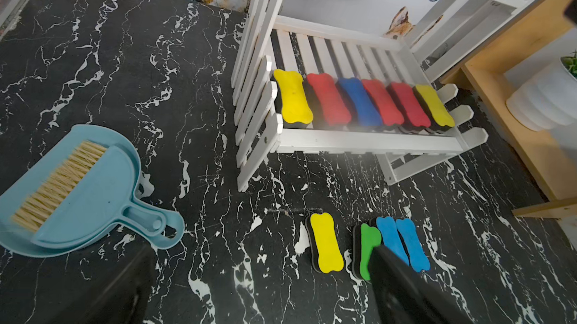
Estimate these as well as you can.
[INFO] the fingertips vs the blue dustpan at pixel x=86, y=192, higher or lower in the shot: lower
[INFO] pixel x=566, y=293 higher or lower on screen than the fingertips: lower
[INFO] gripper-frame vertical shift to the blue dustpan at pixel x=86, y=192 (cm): 9.6 down
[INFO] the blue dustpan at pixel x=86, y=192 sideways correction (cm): 21.0 left
